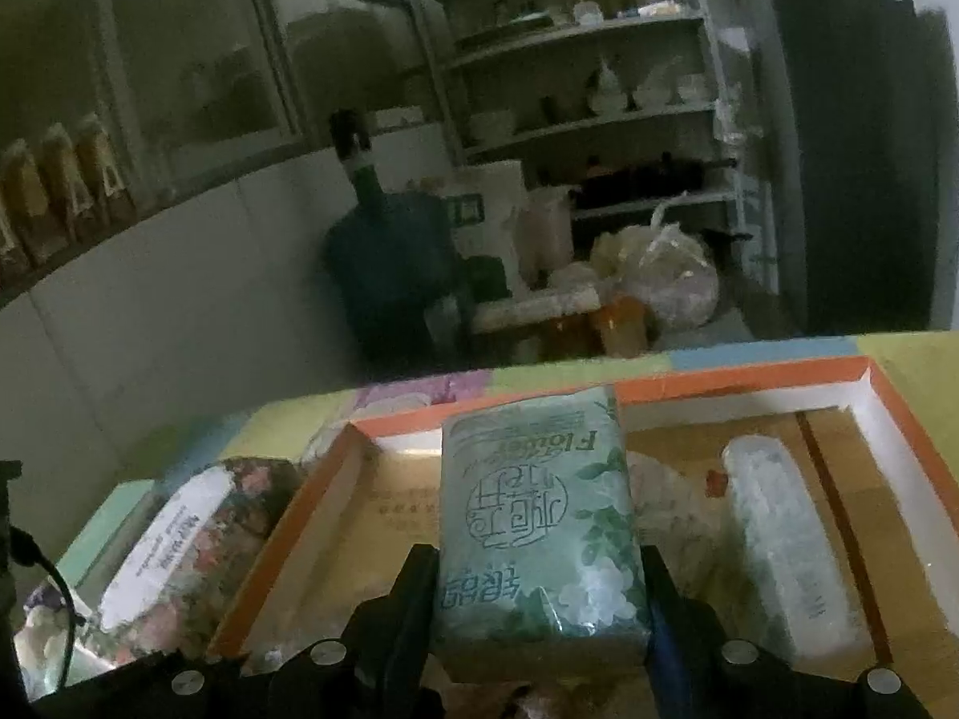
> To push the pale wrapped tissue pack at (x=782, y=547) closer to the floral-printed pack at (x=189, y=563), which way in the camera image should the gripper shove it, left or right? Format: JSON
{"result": "left"}
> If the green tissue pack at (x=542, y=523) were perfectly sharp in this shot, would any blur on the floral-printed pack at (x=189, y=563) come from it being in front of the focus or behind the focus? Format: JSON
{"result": "behind the focus"}
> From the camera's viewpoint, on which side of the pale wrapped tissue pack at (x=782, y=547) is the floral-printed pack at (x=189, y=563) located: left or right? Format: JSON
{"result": "left"}
